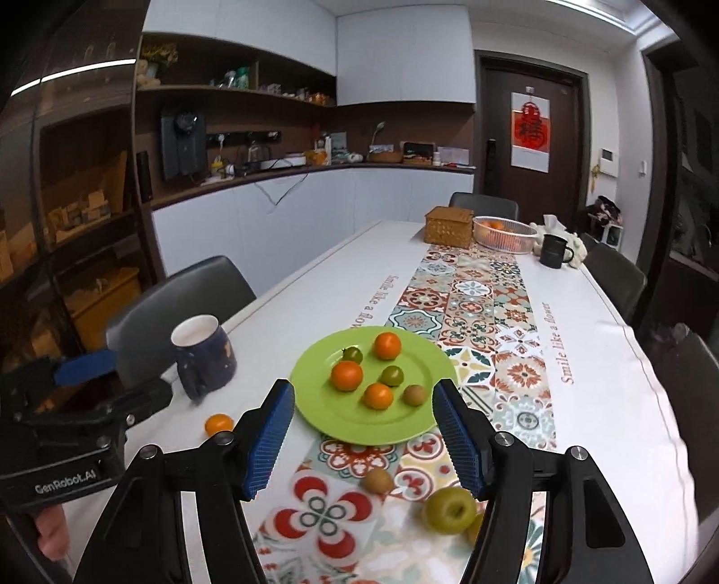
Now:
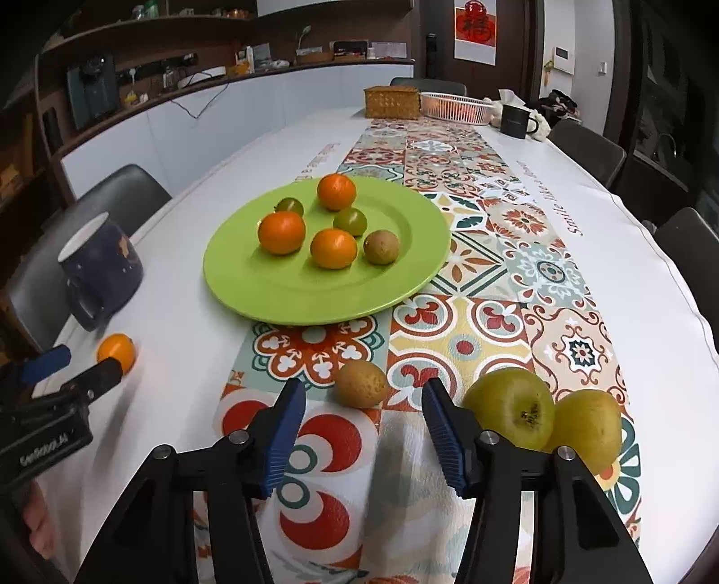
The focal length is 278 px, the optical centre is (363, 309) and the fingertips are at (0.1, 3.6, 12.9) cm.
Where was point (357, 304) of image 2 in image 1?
[386, 437]
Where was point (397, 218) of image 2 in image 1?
[426, 372]
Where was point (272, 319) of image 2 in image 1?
[334, 435]
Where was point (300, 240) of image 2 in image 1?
[358, 384]
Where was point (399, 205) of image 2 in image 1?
[429, 363]
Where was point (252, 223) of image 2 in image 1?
[325, 357]
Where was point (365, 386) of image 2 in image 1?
[381, 481]
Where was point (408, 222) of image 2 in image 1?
[432, 379]
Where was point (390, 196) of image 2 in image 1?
[424, 353]
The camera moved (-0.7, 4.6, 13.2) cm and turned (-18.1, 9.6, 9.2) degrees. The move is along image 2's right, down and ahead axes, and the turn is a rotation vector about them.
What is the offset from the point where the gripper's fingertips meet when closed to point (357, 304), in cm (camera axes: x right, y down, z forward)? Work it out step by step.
Same point in image 1: (386, 437)
Lens distortion: too large to triangulate
Depth by eye ≈ 17.4 cm
Right of the camera = (x − centre x) × depth / focal length = (357 − 363) × 17.4 / 278 = -0.4 cm
Down from the camera = (y − centre y) × depth / focal length = (304 − 309) × 17.4 / 278 = -0.3 cm
From the fingertips = (right, down, depth) − fingertips = (-0.4, -0.3, 17.4) − (0.1, 3.6, 12.9) = (-0.5, -3.9, 4.5) cm
Between the fingers? no
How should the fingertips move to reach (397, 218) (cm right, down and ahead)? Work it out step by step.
Same point in image 1: (426, 372)
Lens distortion: too large to triangulate
Depth by eye ≈ 25.5 cm
Right of the camera ≈ 3.3 cm
Down from the camera ≈ -8.8 cm
From the fingertips = (right, down, depth) − fingertips = (3.3, -8.8, 25.5) − (0.1, 3.6, 12.9) = (3.2, -12.4, 12.6) cm
Between the fingers? no
